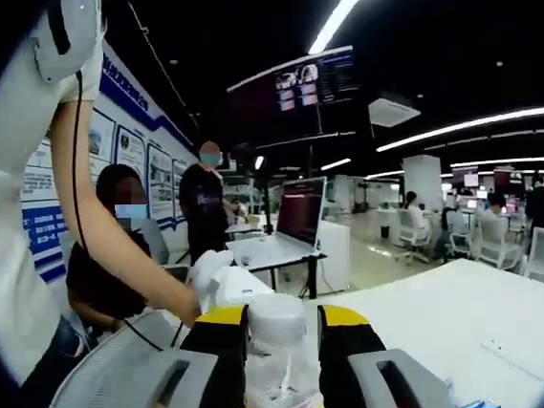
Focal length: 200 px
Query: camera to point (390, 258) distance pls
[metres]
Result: About 3.068 m.
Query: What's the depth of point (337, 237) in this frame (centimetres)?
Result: About 199.8 cm.
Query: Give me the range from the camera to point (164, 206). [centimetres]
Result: About 283.9 cm.
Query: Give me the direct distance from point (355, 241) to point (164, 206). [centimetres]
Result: About 412.8 cm.
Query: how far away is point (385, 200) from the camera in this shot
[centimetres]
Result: About 500.7 cm.
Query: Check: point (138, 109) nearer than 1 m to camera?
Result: No.
